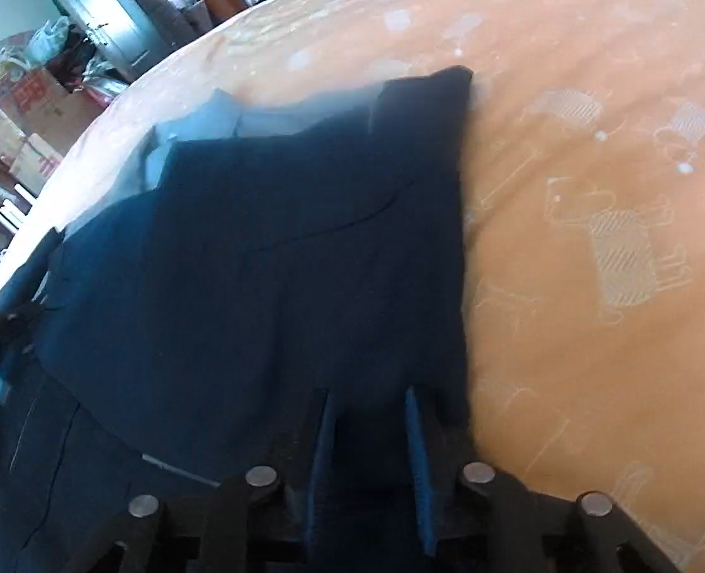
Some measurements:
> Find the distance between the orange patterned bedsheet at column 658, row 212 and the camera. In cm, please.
11.2 centimeters
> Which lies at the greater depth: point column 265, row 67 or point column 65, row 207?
Point column 65, row 207
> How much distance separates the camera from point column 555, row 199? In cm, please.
13.6 centimeters
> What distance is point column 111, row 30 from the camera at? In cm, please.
161.5 centimeters
